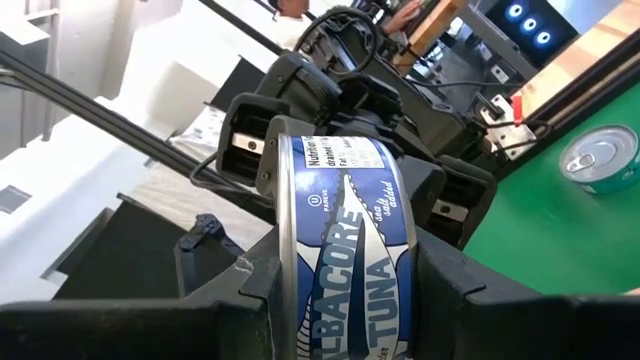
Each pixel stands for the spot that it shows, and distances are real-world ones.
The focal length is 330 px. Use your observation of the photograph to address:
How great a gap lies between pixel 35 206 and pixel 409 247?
2.739 metres

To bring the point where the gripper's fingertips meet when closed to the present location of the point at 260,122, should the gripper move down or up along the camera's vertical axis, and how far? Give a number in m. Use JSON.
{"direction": "up", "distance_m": 0.058}

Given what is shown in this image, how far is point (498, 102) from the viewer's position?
2.112ft

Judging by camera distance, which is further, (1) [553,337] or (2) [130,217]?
(2) [130,217]

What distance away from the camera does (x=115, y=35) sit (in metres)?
2.446

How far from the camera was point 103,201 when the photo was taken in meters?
2.272

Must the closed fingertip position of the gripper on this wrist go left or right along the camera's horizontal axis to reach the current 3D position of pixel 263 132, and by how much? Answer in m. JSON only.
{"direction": "left", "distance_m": 0.051}

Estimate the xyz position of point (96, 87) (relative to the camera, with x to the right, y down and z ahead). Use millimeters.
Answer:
(-1837, -743, 2666)

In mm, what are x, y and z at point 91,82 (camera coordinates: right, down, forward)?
(-1811, -756, 2570)

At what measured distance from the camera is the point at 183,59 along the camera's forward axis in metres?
2.543

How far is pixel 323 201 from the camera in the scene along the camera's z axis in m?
0.082

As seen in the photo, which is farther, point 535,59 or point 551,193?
point 535,59

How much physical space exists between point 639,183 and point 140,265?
157.5 centimetres

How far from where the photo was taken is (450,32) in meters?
2.633

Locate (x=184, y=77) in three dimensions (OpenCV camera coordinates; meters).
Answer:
(-1.068, -0.795, 2.582)

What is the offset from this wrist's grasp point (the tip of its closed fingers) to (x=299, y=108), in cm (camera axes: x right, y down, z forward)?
(-2.8, -8.0, 18.1)

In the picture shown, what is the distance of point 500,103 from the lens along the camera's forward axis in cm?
63.7

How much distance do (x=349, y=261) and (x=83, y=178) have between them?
2.772 meters

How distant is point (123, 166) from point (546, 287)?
2.739 metres

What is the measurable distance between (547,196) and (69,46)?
2776 mm

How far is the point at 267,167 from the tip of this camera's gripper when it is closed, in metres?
0.113

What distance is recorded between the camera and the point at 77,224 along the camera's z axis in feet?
6.954

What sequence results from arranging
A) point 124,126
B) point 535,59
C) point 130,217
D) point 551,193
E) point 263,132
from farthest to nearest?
point 535,59, point 130,217, point 124,126, point 551,193, point 263,132

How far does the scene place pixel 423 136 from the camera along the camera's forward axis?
53.5cm

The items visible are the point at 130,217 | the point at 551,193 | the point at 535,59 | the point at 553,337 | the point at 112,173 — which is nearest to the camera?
the point at 553,337

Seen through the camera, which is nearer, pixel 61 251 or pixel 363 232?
pixel 363 232

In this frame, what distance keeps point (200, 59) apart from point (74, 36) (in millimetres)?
807
